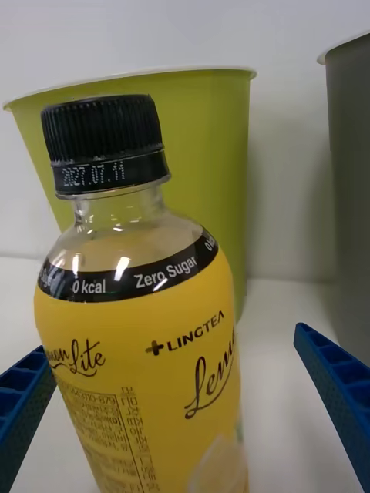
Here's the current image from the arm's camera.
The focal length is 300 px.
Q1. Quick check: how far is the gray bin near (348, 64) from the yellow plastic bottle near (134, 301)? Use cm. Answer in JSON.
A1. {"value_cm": 17.9}

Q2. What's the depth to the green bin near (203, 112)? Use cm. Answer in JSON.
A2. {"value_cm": 19.7}

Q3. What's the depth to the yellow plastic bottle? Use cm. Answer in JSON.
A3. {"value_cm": 7.0}

